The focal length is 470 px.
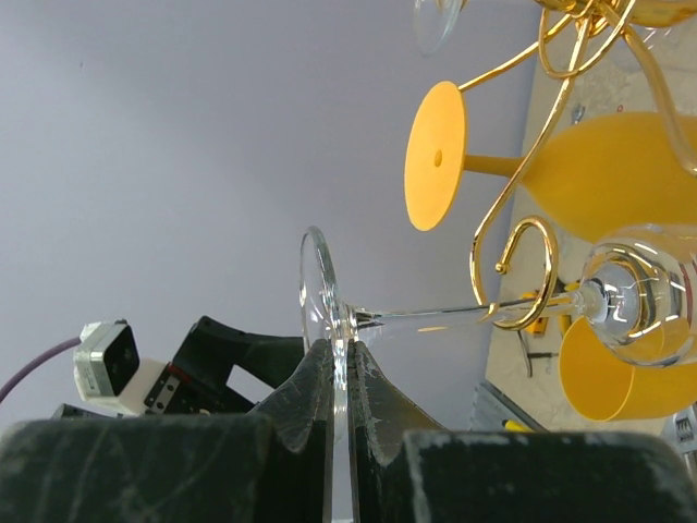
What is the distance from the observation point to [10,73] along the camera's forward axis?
26.25 inches

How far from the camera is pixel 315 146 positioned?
75.2 centimetres

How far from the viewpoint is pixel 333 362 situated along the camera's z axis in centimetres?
11.9

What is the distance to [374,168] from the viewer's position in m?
0.774

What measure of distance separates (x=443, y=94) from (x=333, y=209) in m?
0.540

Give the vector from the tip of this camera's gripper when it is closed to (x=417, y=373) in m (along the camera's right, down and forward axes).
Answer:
(0.127, 0.173, 0.702)

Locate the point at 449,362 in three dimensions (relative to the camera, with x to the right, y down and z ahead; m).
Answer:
(0.183, 0.183, 0.856)

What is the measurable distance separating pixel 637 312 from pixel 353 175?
62.6 centimetres

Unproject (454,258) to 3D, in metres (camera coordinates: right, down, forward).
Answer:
(0.185, -0.005, 0.823)

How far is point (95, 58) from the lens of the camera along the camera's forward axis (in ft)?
2.235

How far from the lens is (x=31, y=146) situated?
686mm

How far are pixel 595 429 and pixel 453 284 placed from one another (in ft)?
1.073

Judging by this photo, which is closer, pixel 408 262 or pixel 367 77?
pixel 367 77

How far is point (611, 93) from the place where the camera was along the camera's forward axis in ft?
1.979

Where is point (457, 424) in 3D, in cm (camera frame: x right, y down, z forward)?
(20.6, 30.6, 88.3)

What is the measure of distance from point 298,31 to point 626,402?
654 mm

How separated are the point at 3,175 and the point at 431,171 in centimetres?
70.2

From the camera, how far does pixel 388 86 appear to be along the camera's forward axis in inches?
29.77

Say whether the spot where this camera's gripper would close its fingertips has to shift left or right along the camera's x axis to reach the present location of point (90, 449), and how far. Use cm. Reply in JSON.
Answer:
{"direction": "left", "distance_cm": 1.6}

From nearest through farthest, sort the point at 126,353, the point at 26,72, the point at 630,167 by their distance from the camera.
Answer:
the point at 630,167 < the point at 126,353 < the point at 26,72

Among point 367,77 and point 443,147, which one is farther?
point 367,77

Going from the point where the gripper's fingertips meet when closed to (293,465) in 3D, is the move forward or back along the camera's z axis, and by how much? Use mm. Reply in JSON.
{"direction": "back", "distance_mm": 104}

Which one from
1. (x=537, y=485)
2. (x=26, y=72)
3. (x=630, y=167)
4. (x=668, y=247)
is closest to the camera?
(x=537, y=485)

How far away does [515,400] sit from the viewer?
29.75 inches

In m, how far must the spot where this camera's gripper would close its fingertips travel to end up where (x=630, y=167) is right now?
0.191

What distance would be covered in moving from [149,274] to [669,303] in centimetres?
71.7
